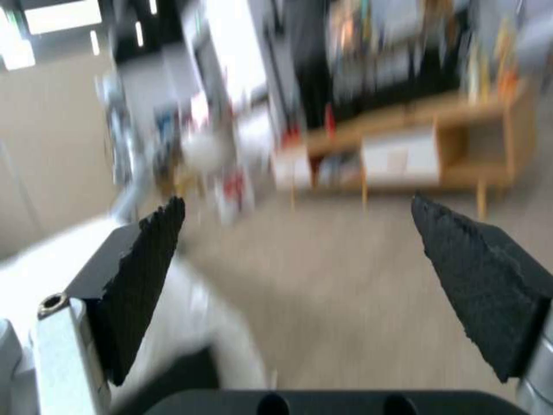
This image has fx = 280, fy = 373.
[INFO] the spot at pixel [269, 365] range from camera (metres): 1.07
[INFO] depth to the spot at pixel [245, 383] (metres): 0.80
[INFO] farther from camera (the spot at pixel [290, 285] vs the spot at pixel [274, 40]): spot at pixel [274, 40]
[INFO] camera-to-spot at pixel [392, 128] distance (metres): 1.49
